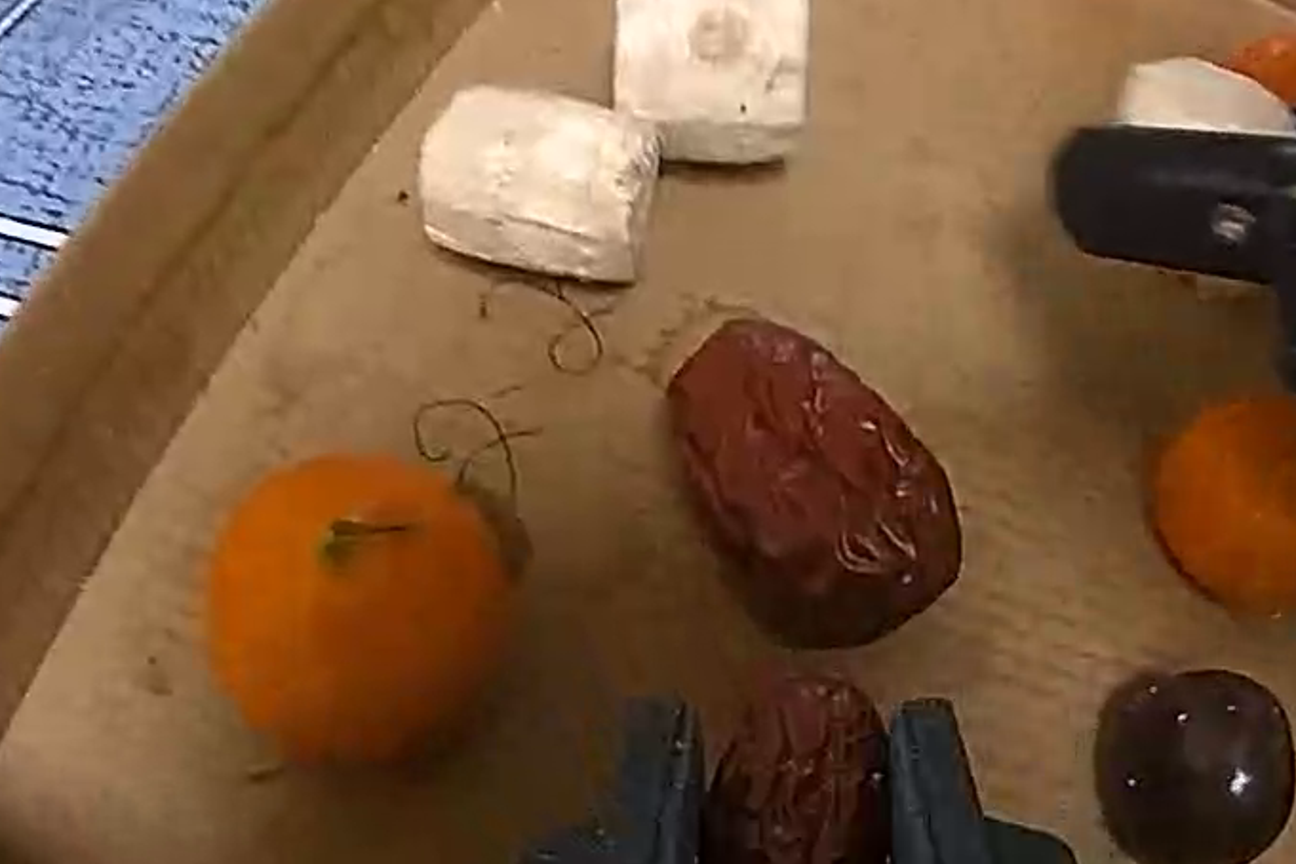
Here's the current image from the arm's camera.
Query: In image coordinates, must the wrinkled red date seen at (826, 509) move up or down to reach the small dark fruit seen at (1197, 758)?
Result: down
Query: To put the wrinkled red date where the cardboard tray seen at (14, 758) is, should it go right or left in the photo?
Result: left
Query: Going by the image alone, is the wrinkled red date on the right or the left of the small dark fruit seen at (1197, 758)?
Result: left
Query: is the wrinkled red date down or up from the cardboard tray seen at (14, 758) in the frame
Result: up
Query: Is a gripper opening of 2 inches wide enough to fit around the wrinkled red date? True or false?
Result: True
